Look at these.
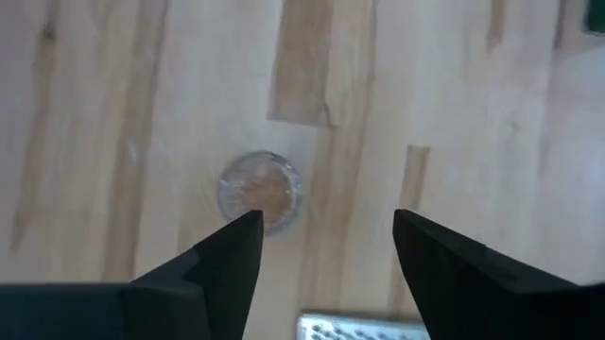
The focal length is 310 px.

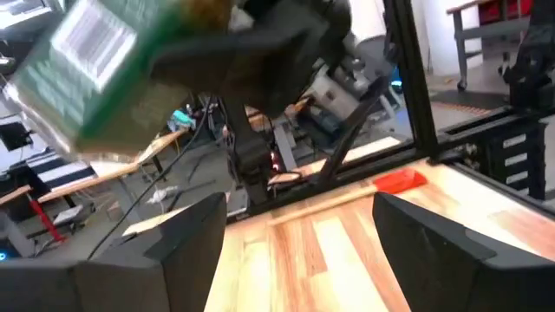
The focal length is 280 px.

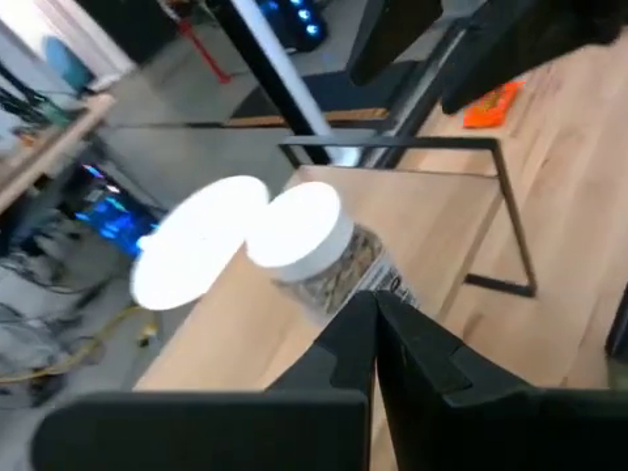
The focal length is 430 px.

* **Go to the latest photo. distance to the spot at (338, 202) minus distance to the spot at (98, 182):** -200.7 cm
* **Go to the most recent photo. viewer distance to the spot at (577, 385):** 30.3 cm
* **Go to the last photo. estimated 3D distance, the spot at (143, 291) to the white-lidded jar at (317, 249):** 94.0 cm
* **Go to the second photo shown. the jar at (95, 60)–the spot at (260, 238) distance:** 45.2 cm
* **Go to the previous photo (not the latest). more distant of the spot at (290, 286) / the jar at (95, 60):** the spot at (290, 286)
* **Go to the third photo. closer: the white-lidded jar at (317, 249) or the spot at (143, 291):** the white-lidded jar at (317, 249)
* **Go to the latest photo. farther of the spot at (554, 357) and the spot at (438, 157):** the spot at (438, 157)
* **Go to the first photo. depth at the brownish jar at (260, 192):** 18.8 cm
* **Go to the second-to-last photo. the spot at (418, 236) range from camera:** 7.9 cm
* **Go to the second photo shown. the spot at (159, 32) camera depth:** 9.8 cm
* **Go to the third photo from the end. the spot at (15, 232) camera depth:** 18.1 cm
